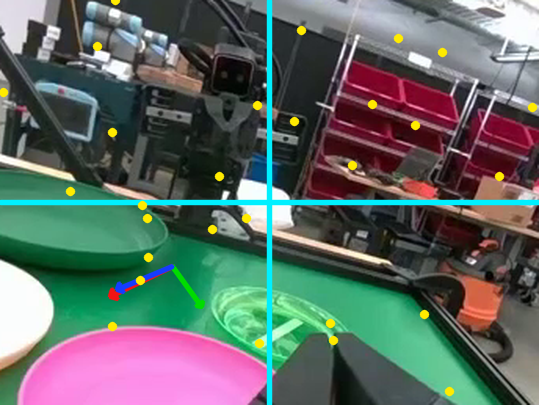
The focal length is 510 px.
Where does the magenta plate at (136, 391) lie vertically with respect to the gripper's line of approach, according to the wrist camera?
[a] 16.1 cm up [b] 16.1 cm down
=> b
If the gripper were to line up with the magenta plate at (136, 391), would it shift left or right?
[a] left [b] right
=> a
